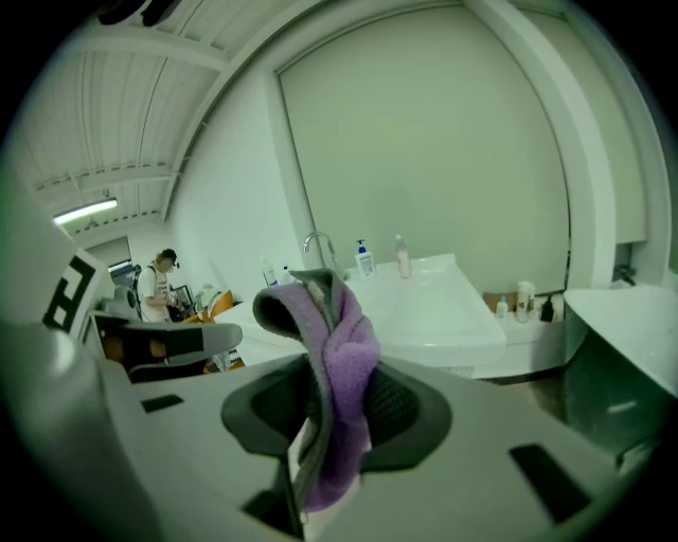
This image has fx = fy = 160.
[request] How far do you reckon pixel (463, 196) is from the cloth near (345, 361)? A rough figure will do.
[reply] 90 centimetres
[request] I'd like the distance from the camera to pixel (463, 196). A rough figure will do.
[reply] 62 centimetres
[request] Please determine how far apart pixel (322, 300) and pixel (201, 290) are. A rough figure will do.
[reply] 229 centimetres
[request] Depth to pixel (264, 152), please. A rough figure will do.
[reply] 82 centimetres
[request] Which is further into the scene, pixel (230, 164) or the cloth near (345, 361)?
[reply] pixel (230, 164)
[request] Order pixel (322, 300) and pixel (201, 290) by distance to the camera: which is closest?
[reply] pixel (322, 300)
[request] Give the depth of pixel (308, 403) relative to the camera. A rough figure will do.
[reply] 9 centimetres
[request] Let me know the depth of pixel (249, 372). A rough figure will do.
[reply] 7 centimetres
